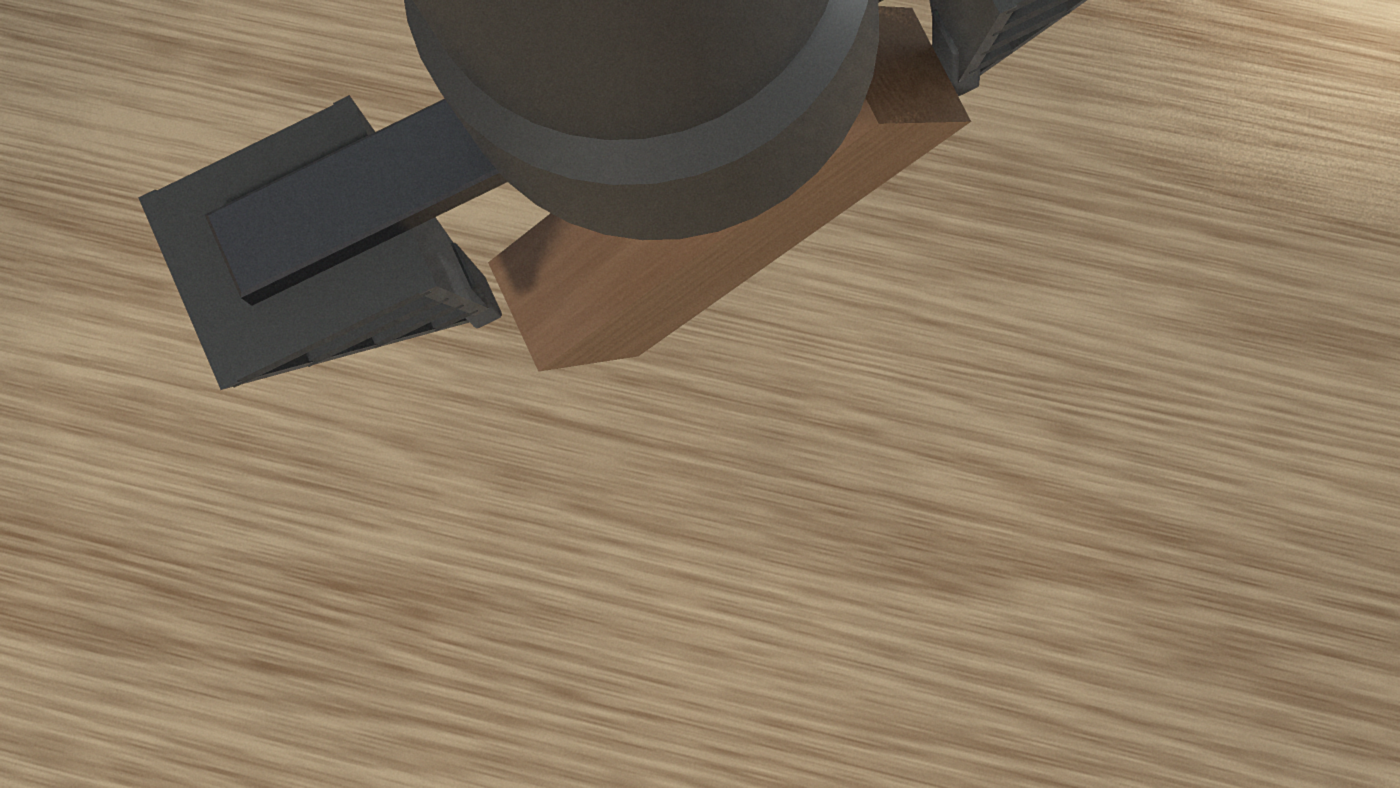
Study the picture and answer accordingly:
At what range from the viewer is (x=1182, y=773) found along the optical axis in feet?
1.922

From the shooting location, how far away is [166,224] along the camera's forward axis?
0.998ft

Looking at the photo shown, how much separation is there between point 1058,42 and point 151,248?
0.298m

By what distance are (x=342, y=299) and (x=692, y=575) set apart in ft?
1.081

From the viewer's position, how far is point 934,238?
2.247 ft

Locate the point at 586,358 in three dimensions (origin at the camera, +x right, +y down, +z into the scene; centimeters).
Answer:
(-2.0, -0.6, 38.8)

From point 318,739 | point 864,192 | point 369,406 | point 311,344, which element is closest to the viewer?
point 311,344

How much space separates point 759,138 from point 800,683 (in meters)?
0.360

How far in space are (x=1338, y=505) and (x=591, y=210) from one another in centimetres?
41.0

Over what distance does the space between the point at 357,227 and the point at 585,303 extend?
0.274 ft

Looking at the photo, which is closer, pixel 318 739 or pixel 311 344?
pixel 311 344

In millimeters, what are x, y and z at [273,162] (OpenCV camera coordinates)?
(-58, -32, 304)

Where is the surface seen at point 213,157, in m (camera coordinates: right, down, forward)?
(-0.154, -0.075, 0.704)

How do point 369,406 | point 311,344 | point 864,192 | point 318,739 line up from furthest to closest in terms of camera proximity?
1. point 369,406
2. point 318,739
3. point 864,192
4. point 311,344

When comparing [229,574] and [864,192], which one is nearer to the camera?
[864,192]

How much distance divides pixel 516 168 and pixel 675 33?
5.1 centimetres

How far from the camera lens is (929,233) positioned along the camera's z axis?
0.686 meters

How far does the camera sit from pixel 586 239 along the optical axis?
0.372 metres

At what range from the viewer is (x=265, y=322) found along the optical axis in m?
0.300

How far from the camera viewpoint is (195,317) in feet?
0.989

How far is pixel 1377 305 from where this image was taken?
2.198 ft

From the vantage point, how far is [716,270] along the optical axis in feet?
1.221

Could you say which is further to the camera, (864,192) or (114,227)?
(114,227)
